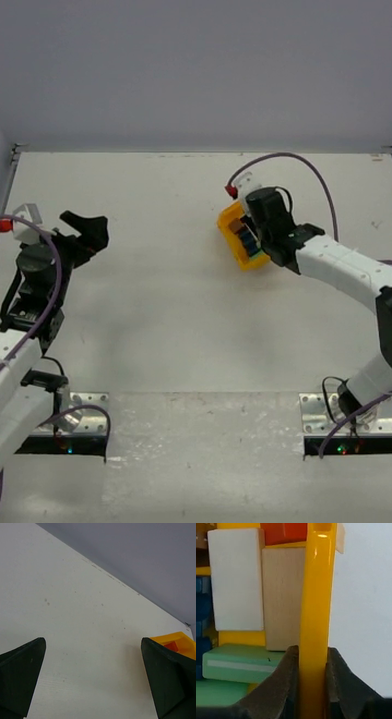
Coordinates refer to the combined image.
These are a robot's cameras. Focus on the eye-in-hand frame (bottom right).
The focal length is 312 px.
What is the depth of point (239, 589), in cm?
18.0
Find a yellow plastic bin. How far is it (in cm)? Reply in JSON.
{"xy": [322, 533], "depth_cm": 10.6}
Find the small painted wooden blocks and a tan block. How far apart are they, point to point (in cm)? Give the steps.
Small painted wooden blocks: pixel (236, 580), depth ≈ 17.9 cm
Tan block: pixel (284, 599), depth ≈ 17.7 cm
Offset in the image plane ≈ 3.0 cm
Depth offset = 17.9 − 17.7 = 0.2 cm
Total distance = √(offset in the image plane² + depth offset²) = √(3.0² + 0.2²) = 3.0 cm
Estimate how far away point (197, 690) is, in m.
0.179
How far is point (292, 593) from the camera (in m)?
0.176
